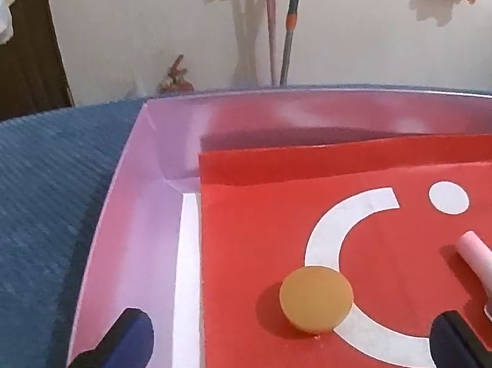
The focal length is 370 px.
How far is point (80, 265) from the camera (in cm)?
21.2
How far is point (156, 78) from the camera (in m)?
1.262
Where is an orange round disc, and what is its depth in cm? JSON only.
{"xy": [316, 299], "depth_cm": 18.6}
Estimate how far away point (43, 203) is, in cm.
24.7
